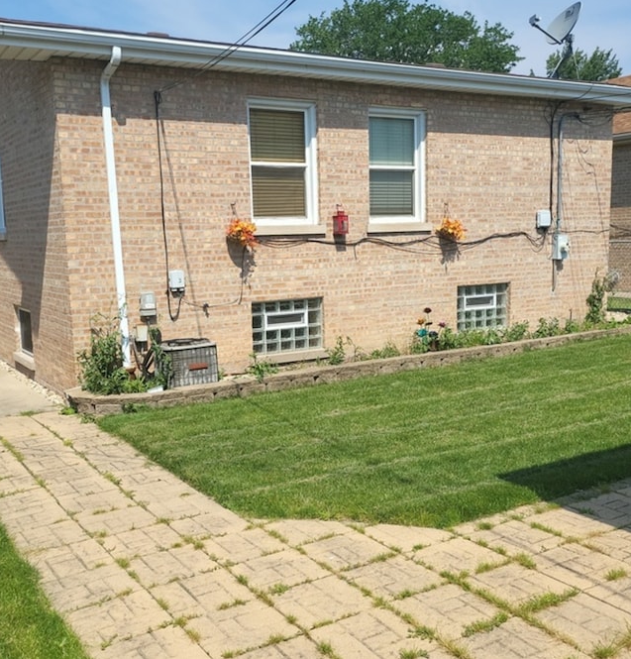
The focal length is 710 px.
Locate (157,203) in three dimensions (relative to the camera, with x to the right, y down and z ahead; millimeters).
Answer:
(-1924, -1537, 8641)

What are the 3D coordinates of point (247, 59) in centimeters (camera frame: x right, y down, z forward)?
(-83, -328, 861)

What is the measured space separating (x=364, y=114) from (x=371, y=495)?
644 cm

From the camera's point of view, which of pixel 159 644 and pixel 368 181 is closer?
pixel 159 644

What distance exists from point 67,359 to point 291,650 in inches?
241

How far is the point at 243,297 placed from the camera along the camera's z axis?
9.36 meters

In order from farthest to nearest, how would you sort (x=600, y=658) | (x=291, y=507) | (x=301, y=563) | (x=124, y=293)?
(x=124, y=293), (x=291, y=507), (x=301, y=563), (x=600, y=658)

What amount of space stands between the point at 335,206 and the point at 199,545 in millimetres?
6293

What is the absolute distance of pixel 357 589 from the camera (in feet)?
12.6

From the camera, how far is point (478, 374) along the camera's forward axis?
30.9 feet

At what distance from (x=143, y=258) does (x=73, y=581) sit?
5.12 m

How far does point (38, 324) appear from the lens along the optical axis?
9.59 metres

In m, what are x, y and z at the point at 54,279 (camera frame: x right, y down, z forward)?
(-3.18, -0.61, 8.64)

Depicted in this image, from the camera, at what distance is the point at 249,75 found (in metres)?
9.06

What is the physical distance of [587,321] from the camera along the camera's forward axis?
12660 mm

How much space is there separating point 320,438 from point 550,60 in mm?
55389

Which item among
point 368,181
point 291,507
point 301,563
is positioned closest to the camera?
point 301,563

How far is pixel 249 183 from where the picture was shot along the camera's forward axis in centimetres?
923

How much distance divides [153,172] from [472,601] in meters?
6.53

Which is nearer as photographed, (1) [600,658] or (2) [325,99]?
(1) [600,658]

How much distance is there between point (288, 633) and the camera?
3437 mm

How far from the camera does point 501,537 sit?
14.5ft
